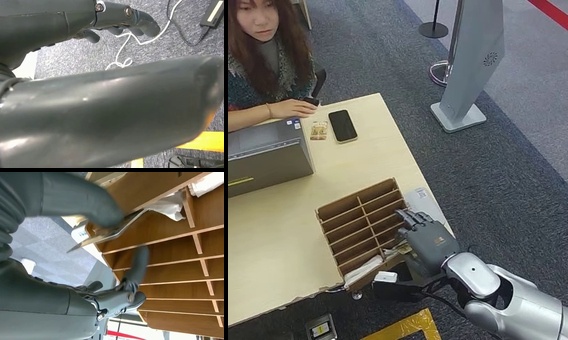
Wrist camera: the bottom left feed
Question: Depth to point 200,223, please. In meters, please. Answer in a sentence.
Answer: Point 200,223 appears at a camera distance of 0.112 meters.

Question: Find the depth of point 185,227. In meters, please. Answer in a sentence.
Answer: The distance between the lens and point 185,227 is 0.117 meters.

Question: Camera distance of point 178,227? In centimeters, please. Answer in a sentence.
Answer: The distance between the lens and point 178,227 is 12.1 centimeters.

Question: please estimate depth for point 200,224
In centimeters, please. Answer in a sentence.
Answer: The z-distance from the camera to point 200,224 is 11.1 centimeters.

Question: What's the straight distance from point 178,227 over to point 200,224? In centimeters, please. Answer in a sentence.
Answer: Point 200,224 lies at a distance from point 178,227 of about 1.6 centimeters.

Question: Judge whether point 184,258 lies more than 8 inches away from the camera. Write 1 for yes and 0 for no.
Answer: 0

